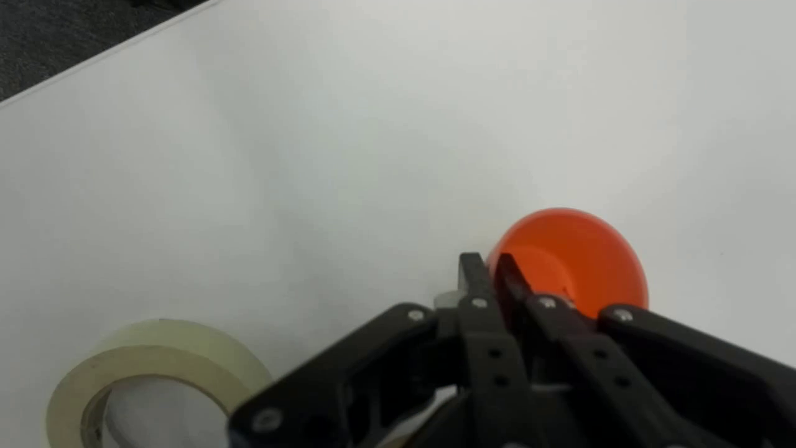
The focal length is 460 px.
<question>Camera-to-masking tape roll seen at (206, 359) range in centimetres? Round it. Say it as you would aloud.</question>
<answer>twenty-three centimetres</answer>
